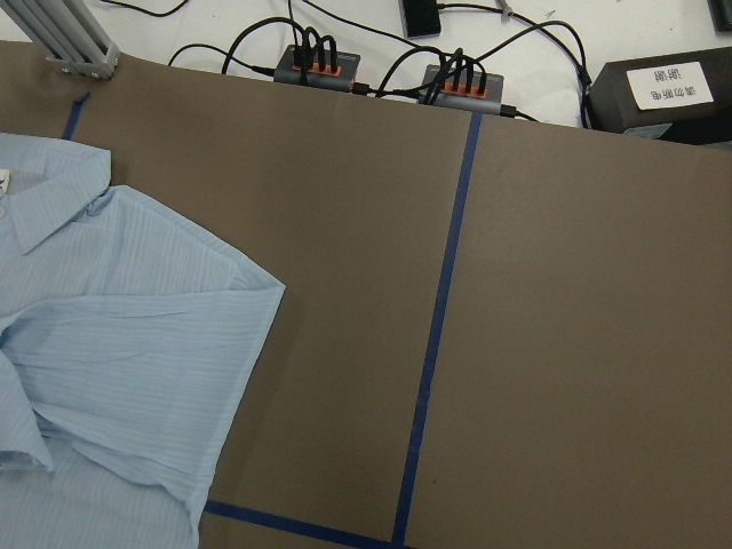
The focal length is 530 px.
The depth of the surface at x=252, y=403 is 45.4 cm.
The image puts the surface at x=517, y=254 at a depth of 48.0 cm.
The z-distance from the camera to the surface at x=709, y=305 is 45.9 cm.
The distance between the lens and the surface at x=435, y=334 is 46.3 cm.
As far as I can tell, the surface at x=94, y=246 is 49.8 cm from the camera.
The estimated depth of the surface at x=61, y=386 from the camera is 46.4 cm.
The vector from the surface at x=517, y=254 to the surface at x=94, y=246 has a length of 39.4 cm.
